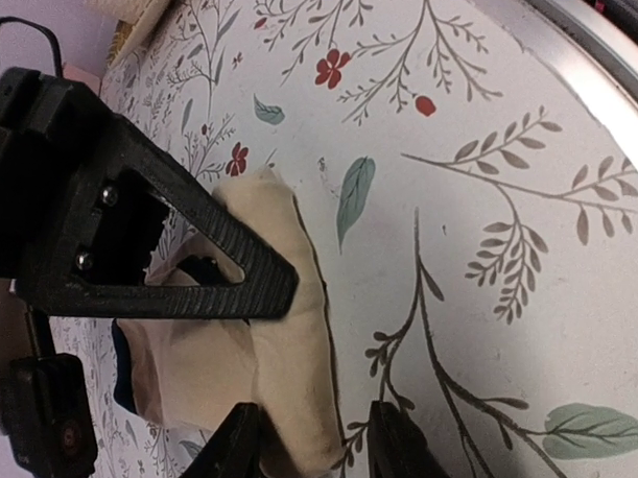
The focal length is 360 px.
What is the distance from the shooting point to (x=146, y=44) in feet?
1.13

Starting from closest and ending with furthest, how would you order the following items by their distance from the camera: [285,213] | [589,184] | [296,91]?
[589,184] < [285,213] < [296,91]

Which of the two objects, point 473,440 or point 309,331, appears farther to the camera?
point 309,331

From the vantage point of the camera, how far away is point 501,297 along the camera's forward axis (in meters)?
0.08

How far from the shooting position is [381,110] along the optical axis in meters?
0.11

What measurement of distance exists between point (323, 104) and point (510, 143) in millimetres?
74

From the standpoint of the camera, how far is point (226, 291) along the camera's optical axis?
0.10 m

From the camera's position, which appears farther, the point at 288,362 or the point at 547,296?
the point at 288,362

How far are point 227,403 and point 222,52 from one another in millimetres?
197

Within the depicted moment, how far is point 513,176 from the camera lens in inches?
3.24

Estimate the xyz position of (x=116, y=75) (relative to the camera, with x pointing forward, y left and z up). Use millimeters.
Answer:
(424, 295, 239)

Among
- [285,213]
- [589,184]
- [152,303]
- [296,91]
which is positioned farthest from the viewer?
[296,91]

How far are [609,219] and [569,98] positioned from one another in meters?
0.03

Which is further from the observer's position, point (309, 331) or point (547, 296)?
point (309, 331)

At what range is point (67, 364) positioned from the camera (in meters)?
0.11

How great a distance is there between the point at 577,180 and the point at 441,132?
0.04 metres

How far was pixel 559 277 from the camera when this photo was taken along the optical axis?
7.1 cm

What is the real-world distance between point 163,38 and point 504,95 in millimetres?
342

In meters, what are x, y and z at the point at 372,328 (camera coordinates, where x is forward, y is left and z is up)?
(0.103, -0.016, -0.027)

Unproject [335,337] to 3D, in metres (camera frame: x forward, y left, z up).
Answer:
(0.112, -0.005, -0.032)

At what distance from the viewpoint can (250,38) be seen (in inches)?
7.08

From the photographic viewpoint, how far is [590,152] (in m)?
0.07

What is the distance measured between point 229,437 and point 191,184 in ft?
0.23
